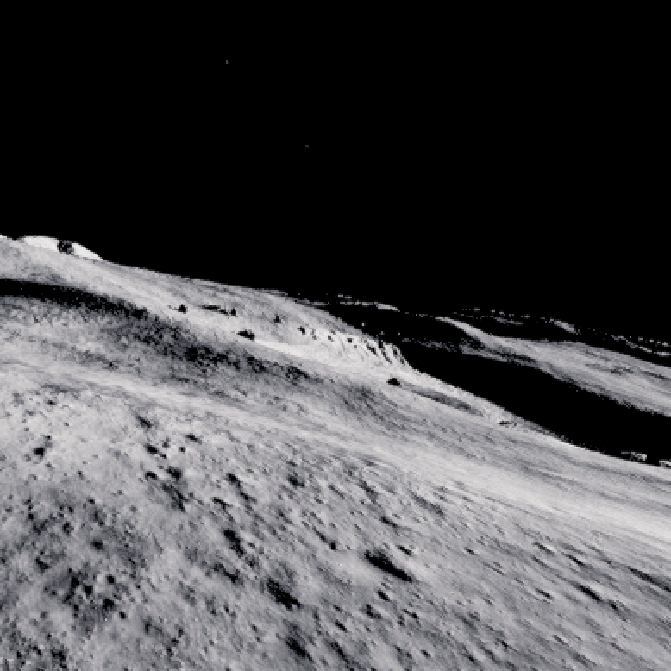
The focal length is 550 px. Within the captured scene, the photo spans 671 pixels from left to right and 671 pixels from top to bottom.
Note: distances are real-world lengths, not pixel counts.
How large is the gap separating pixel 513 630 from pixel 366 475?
1028 cm

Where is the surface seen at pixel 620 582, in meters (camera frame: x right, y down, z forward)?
(8.09, 6.94, 15.65)

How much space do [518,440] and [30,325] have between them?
56681 mm

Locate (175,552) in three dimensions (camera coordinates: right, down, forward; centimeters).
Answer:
(-323, 445, 1215)

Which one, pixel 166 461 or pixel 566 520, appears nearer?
pixel 166 461

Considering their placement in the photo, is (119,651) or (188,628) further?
(188,628)

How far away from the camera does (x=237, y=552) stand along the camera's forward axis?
12651 mm

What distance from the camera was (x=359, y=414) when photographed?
182 ft

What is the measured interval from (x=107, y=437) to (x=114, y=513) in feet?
18.7

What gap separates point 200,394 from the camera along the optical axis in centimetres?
4755

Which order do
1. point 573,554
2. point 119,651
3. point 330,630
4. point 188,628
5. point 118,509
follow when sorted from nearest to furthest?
point 119,651 < point 188,628 < point 330,630 < point 118,509 < point 573,554

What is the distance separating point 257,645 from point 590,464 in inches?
1977

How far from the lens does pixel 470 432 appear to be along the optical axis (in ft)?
190

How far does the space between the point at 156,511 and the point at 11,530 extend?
296 centimetres

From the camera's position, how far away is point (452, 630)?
445 inches

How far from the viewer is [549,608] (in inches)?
513

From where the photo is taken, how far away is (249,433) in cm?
2453

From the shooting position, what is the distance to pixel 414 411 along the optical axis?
63672 mm

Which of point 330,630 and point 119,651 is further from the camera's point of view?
point 330,630

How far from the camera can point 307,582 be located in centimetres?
1206

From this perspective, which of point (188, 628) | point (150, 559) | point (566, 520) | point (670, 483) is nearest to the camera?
point (188, 628)

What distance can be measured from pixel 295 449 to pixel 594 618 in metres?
13.0

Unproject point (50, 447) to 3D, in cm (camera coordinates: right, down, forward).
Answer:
(-783, 308, 1645)
